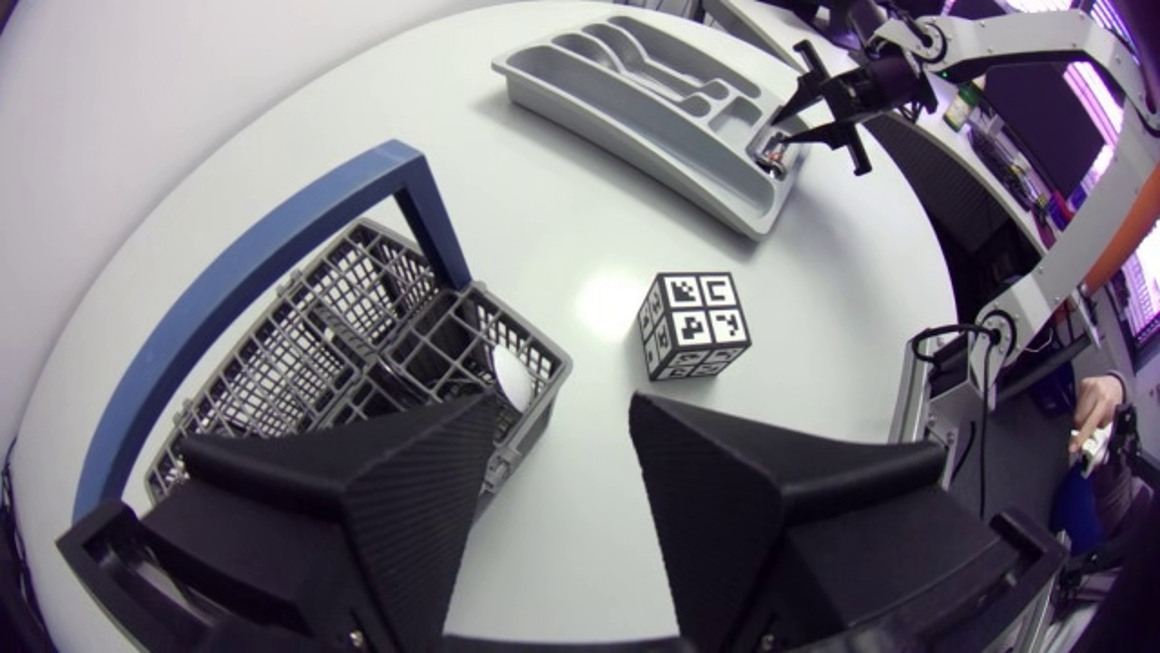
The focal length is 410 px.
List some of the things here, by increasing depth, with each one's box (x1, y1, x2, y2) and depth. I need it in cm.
1. white spoon: [491, 346, 535, 414]; 15.0 cm
2. black and white marker cube: [638, 272, 750, 381]; 26.5 cm
3. gray cutlery tray: [493, 15, 805, 239]; 41.6 cm

